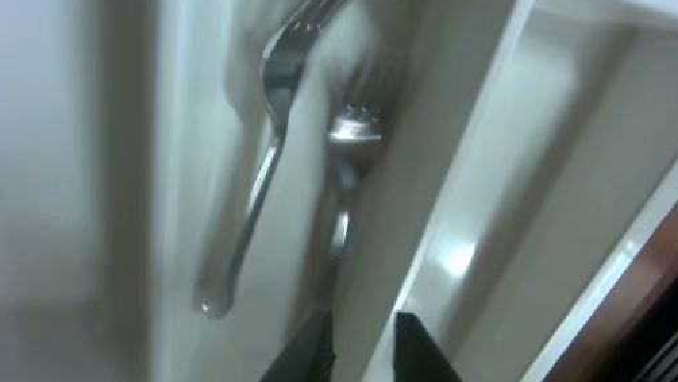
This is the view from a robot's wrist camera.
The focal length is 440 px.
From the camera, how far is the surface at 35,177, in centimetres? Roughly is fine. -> Depth: 20 cm.
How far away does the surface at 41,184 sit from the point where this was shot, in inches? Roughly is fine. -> Somewhere near 8 in.
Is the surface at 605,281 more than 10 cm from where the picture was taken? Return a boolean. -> true
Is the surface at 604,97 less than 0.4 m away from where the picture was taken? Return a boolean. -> true
